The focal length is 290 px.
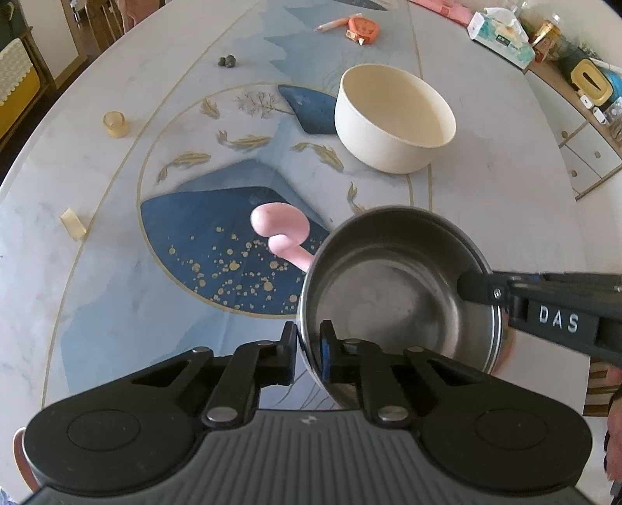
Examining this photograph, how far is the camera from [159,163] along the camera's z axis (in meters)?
0.230

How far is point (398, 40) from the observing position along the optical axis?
0.376 meters

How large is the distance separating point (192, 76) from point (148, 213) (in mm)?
186

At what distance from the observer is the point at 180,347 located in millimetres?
185

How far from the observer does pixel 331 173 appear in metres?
0.253

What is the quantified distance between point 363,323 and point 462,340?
0.222ft

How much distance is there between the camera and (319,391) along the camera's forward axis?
0.627ft

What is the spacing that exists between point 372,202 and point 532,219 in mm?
229

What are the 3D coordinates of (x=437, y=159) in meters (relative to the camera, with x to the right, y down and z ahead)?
(0.140, -0.109, 0.283)

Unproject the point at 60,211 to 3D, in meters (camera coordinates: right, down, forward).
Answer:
(-0.235, -0.045, 0.198)

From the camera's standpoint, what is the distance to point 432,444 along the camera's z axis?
0.156ft

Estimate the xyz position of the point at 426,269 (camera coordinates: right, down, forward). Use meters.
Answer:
(0.079, 0.007, 0.184)

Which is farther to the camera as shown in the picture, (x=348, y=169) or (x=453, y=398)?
(x=348, y=169)

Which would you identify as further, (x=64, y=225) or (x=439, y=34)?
(x=439, y=34)

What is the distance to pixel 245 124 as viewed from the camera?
0.844 feet

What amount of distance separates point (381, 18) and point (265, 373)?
0.608 meters

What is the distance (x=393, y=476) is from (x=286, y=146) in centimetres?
26.0

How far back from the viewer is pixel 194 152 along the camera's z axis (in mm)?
238

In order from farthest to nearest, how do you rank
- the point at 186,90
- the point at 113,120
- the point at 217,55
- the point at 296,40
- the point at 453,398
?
the point at 296,40 > the point at 217,55 > the point at 186,90 > the point at 113,120 > the point at 453,398

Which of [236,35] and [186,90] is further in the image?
[236,35]

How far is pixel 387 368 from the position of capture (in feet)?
0.266

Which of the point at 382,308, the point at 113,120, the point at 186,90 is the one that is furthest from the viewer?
the point at 186,90
